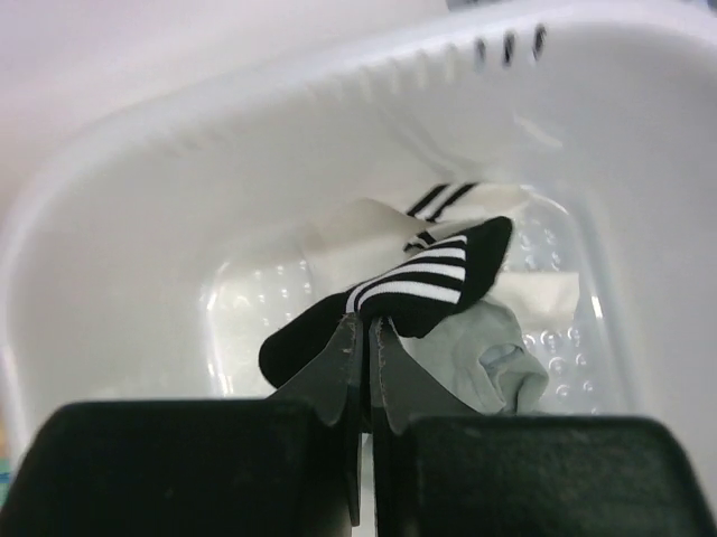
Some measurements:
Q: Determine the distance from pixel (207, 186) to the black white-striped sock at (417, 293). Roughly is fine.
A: 16 cm
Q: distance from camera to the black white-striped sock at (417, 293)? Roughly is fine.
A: 14 cm
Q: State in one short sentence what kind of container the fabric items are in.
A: They are in a white plastic bin or basket.
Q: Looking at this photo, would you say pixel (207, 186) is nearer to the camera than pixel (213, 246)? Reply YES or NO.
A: YES
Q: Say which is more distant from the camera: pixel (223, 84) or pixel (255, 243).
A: pixel (255, 243)
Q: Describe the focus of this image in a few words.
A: Somewhat soft and blurry
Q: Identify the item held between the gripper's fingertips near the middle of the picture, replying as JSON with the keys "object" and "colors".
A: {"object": "sock", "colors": ["black", "white"]}
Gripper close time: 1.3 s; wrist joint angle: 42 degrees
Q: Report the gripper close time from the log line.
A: 1.3 s
